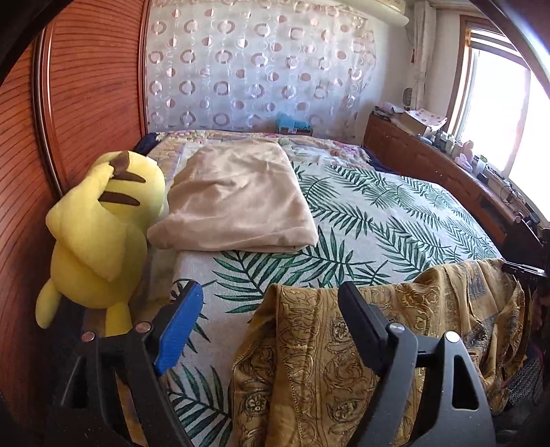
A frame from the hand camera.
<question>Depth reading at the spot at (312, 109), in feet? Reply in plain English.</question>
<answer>I'd say 5.9 feet.</answer>
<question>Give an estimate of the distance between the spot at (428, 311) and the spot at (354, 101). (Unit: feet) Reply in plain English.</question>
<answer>About 7.3 feet, straight-line.</answer>
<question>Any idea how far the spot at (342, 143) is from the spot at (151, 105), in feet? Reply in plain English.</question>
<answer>My estimate is 5.7 feet.</answer>
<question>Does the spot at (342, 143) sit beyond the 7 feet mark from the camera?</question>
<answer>No.</answer>
